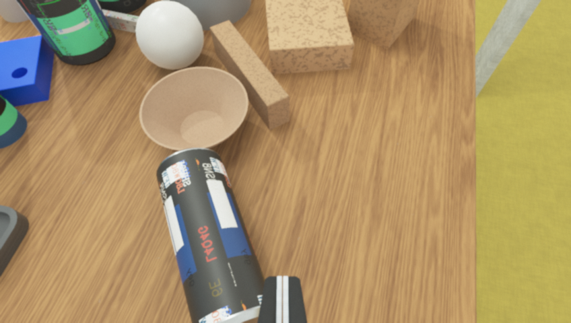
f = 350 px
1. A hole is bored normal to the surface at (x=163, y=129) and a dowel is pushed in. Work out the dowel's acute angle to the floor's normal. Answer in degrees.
50
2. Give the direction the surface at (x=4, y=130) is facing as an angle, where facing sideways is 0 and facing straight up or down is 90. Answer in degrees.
1
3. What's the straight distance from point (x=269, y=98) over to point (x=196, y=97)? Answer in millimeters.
81
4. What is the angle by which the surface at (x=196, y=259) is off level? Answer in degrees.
23
